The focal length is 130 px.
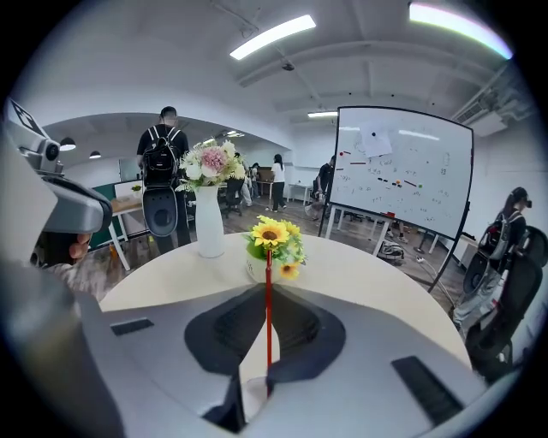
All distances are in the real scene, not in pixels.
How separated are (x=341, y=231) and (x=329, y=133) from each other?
132.36 inches

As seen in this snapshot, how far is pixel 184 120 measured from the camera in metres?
1.864

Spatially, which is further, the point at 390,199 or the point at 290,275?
the point at 390,199

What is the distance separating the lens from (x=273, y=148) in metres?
4.555

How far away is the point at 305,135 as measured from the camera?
4117mm

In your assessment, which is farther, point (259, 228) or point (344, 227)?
point (344, 227)

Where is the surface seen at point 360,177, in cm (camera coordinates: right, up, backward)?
(71.1, 35.0, -90.2)

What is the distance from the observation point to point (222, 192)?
316.5 cm

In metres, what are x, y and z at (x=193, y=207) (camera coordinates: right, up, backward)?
(-1.471, 0.247, -2.198)

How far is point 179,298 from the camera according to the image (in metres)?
0.244

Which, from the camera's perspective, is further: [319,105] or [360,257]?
[319,105]

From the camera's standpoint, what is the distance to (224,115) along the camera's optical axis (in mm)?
2247

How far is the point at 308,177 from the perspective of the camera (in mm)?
4560

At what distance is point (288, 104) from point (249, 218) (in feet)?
11.937

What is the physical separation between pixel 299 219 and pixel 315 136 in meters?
3.150

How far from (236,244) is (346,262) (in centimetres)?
44.5

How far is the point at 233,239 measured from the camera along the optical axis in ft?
1.788
